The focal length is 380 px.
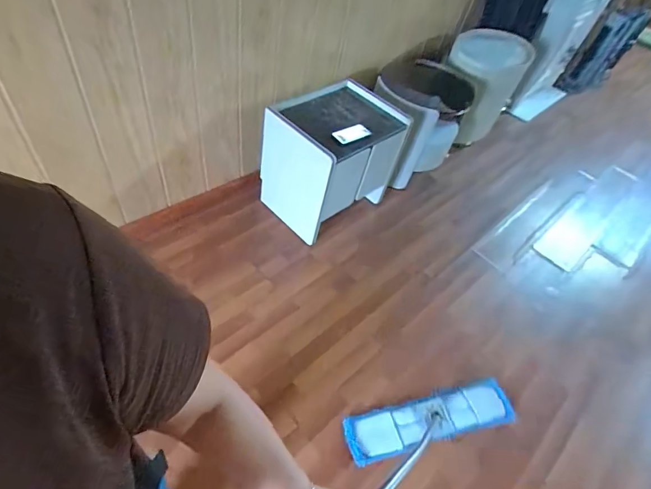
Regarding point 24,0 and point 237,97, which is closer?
point 24,0

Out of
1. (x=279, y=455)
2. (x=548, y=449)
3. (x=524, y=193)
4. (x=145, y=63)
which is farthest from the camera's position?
(x=524, y=193)

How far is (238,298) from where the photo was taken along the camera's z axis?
1.540 metres

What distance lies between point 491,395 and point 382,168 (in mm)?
985

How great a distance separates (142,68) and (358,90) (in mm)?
917

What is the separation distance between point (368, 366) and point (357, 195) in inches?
28.96

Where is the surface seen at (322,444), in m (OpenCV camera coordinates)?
(-0.011, 0.664, 1.239)

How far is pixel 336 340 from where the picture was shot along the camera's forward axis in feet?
4.824

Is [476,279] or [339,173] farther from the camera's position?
[476,279]

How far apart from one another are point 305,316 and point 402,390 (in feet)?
1.439

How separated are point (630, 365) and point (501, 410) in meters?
0.538

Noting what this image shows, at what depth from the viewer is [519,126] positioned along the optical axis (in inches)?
100.11

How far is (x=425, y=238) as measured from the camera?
72.53 inches

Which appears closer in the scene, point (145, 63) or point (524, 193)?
point (145, 63)

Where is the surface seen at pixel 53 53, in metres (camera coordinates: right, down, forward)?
(-0.746, -0.523, 0.986)

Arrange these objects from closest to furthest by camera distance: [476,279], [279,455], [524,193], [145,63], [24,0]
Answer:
[279,455], [24,0], [145,63], [476,279], [524,193]

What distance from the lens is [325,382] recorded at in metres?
1.357

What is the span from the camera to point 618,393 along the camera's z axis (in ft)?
4.657

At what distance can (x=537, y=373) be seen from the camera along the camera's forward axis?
1.493m

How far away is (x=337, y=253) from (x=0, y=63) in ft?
4.344

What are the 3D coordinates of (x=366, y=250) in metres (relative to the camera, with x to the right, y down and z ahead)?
(0.184, 0.030, 1.751)

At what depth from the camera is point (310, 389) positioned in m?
1.332

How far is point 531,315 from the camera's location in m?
1.638
